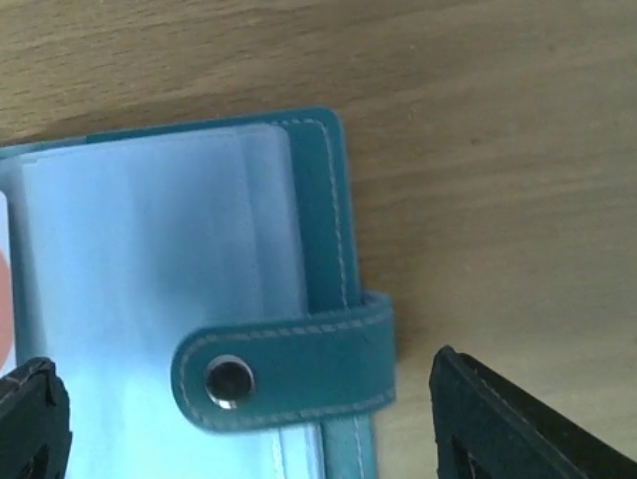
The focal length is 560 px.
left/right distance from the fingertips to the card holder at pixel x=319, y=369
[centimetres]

right by 1.4 centimetres

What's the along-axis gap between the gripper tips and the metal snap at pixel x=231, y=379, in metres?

approximately 0.010 metres

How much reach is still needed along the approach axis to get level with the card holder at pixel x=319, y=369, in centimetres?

approximately 1.1 centimetres

